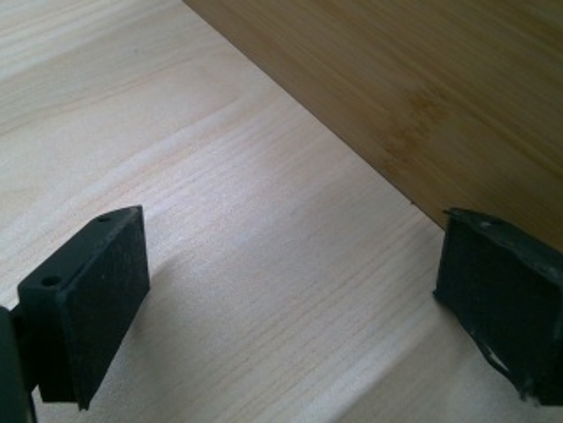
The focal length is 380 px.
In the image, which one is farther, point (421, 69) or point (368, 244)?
point (368, 244)

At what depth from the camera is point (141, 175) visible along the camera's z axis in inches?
5.76

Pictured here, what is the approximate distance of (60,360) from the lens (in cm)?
6.5

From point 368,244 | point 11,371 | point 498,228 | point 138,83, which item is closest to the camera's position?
point 11,371

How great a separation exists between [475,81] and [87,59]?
16.3 cm

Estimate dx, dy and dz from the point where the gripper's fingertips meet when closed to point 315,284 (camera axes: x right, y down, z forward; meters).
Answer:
(0.008, 0.017, 0.017)

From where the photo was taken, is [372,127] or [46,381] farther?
[372,127]

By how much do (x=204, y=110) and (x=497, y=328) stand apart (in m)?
0.13

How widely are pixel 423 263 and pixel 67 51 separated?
0.18m

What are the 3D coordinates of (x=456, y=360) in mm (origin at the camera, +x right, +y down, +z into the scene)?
(56, 47, 124)

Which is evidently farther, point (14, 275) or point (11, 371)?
point (14, 275)

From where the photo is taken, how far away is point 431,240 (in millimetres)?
142

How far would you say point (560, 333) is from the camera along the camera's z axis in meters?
0.07

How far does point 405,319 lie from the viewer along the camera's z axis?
12.8 cm

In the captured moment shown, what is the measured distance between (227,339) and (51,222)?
77 mm

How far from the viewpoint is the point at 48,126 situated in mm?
154

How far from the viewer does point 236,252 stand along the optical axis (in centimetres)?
13.5

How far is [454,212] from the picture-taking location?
3.80 inches

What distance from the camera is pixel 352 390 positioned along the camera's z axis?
0.12 m

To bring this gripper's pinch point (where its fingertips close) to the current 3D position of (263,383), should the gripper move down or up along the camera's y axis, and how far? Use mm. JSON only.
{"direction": "down", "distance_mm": 45}

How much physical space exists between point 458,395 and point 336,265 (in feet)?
0.18

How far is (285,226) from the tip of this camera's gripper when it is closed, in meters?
0.03

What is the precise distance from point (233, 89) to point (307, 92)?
3.4 cm

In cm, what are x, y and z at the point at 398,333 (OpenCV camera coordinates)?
(3.8, 4.0, 12.6)

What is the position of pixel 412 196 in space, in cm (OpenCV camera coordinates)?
(4.9, -0.6, 14.7)

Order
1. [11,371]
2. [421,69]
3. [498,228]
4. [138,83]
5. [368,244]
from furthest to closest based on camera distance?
[138,83] > [368,244] > [421,69] > [498,228] > [11,371]

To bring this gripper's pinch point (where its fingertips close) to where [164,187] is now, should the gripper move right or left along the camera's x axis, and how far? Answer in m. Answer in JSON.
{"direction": "left", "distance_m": 0.049}
